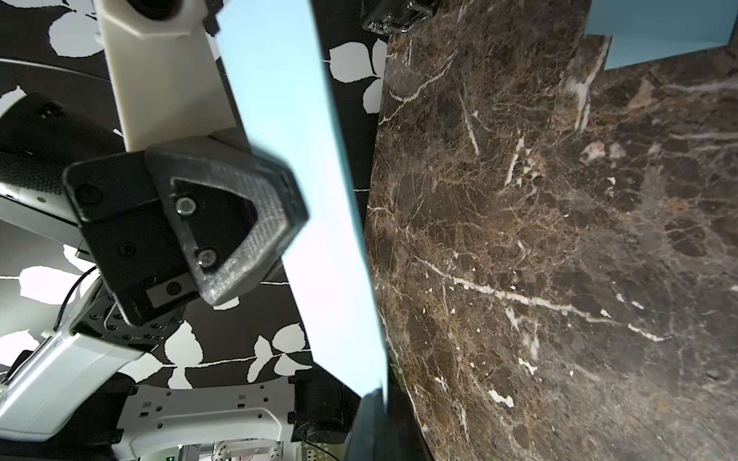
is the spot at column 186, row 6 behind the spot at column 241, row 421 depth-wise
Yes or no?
no
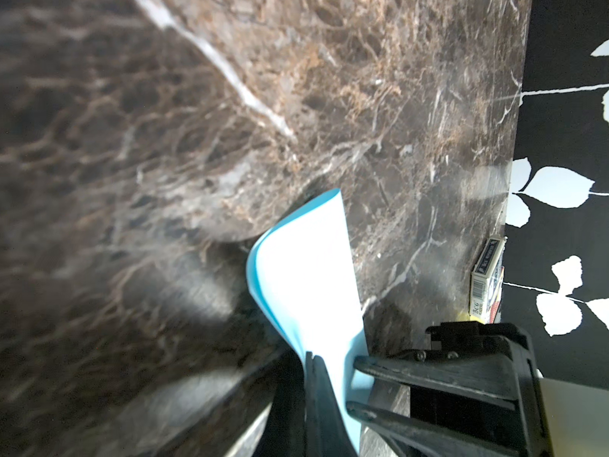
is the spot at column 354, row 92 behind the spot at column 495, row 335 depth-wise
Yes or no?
no
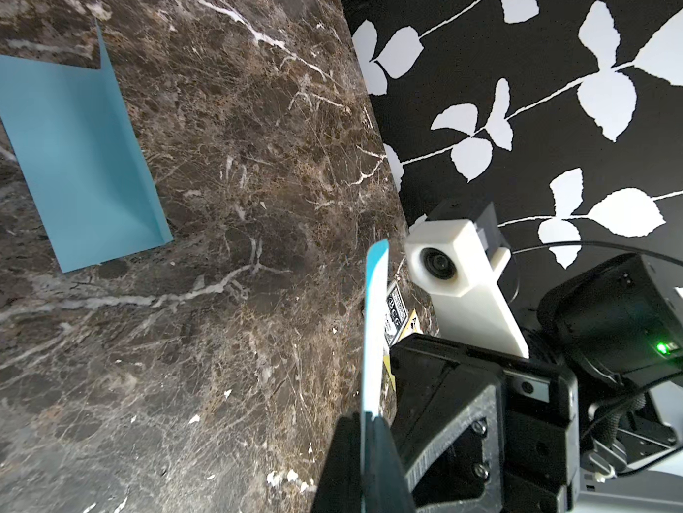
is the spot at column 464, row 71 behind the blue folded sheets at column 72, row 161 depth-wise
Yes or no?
yes
